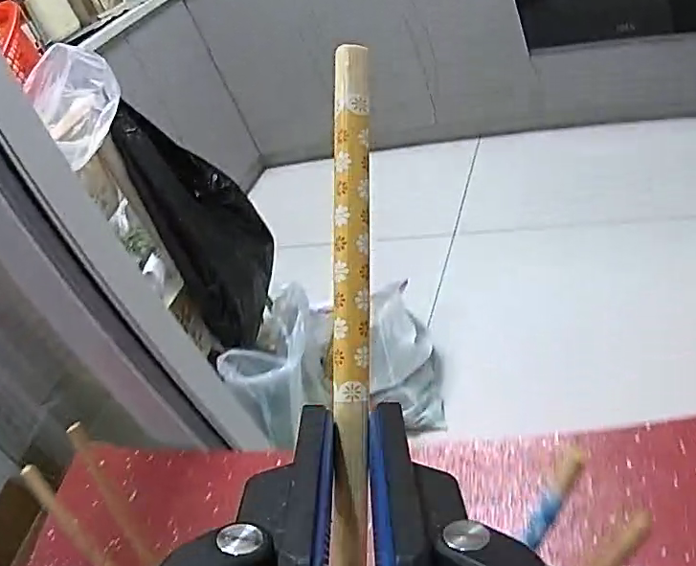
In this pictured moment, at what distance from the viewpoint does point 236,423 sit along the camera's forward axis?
1.876 ft

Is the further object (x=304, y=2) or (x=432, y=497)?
(x=304, y=2)

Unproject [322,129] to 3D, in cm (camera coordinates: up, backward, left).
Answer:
(54.1, -202.9, 9.1)

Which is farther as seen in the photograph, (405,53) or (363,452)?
(405,53)

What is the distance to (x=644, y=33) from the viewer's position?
1387 millimetres

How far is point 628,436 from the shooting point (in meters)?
0.367

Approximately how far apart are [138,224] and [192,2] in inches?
53.29

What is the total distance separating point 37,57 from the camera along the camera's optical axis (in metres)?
0.635

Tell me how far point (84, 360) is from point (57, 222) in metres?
0.142

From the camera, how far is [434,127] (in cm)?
187.1

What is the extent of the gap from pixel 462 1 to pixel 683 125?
75.1 centimetres

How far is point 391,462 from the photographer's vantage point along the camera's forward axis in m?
0.100

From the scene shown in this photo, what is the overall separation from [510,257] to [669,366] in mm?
503

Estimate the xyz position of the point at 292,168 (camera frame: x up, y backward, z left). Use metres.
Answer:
(0.427, -2.153, 0.207)

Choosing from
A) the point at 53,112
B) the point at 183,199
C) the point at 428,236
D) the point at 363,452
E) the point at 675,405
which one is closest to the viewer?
the point at 363,452

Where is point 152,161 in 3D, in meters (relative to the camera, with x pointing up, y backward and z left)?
(0.167, -0.765, 0.268)

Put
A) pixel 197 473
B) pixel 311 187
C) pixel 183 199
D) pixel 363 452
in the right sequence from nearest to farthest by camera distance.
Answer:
pixel 363 452
pixel 197 473
pixel 183 199
pixel 311 187

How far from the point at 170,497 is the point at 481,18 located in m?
1.534

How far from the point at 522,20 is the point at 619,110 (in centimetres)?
40.3

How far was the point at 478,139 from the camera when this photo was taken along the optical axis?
1839 millimetres

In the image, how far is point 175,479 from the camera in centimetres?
49.0

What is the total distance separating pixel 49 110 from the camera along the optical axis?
0.633 m
